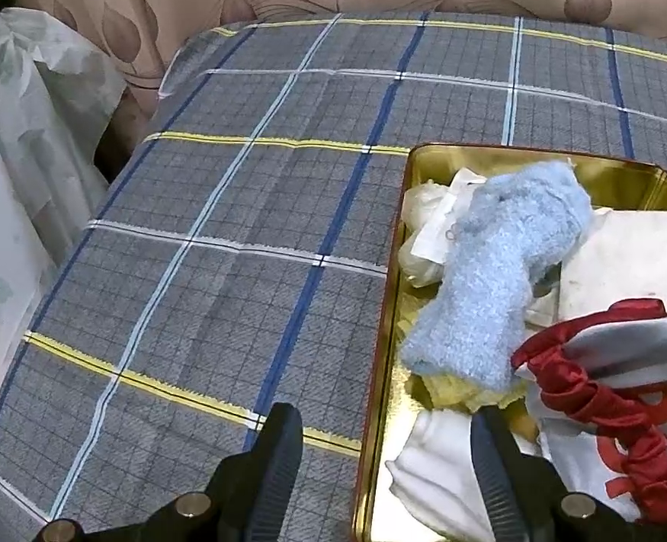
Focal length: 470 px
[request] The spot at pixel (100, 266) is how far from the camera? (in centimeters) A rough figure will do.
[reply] 33 cm
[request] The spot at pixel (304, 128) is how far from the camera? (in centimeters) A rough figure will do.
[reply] 38 cm
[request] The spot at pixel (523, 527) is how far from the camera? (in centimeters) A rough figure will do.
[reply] 7 cm
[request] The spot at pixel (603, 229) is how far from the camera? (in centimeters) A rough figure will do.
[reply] 20 cm
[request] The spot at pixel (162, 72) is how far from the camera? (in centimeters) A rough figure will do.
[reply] 53 cm
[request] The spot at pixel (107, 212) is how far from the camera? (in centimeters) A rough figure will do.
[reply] 37 cm
